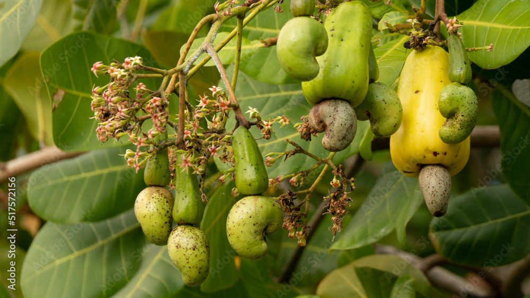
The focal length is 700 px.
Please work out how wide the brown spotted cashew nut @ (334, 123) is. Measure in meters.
0.023
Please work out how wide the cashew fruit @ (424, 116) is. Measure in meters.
0.043
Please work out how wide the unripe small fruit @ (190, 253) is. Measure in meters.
0.024
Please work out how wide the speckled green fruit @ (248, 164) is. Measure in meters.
0.016
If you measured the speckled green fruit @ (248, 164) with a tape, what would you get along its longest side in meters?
0.041
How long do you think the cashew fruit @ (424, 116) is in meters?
0.078
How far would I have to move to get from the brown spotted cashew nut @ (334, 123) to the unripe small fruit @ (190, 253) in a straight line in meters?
0.114
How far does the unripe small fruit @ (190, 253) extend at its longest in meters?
0.037
